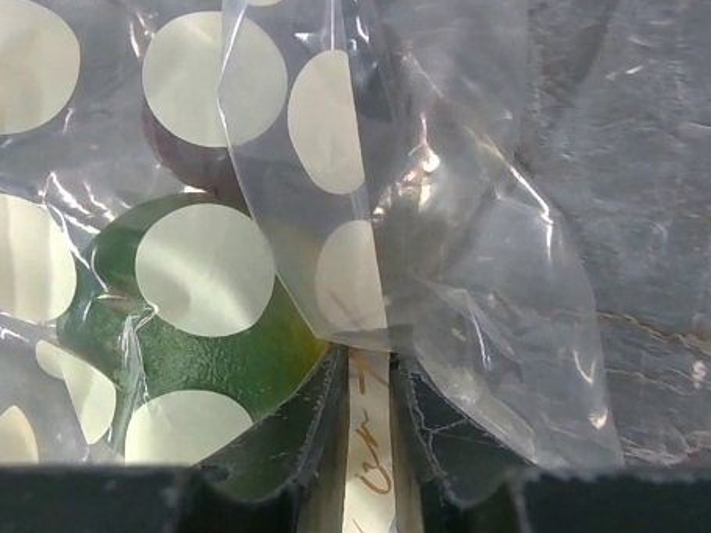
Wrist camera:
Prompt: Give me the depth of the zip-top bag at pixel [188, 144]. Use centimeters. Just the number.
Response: 13.7

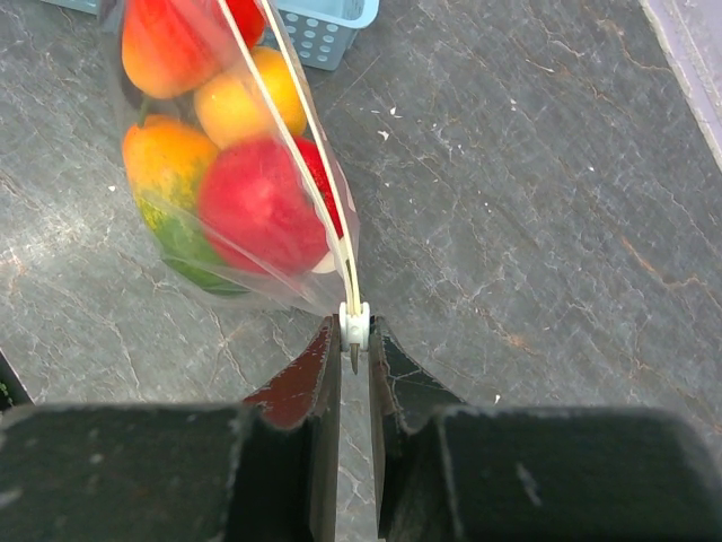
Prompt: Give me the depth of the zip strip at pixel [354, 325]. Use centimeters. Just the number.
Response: 13.7

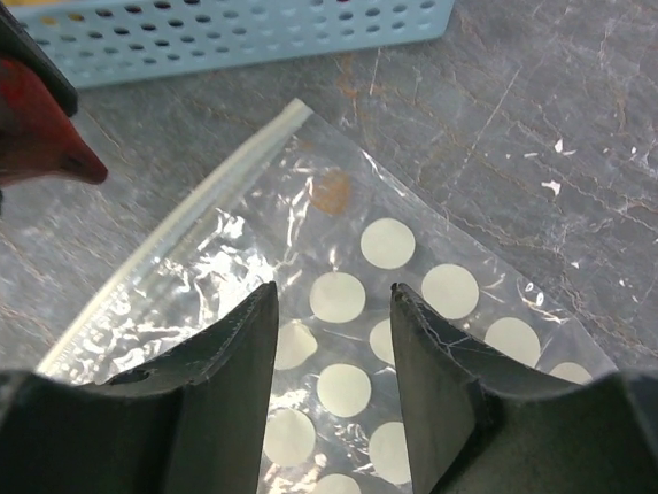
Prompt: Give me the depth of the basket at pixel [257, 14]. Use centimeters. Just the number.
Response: 23.1

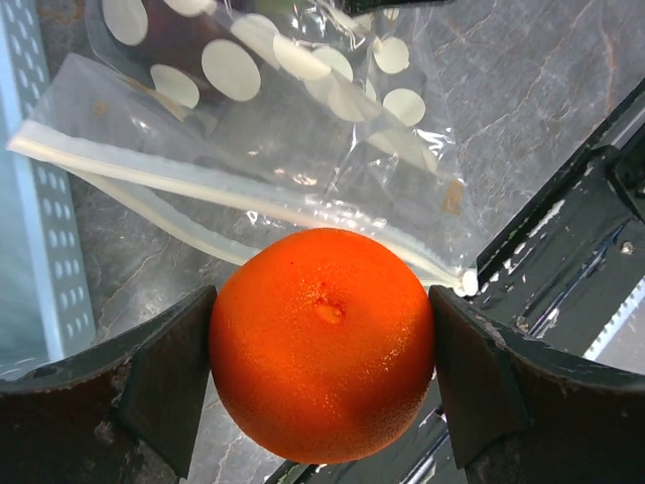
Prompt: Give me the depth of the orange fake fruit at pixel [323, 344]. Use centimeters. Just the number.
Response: 10.9

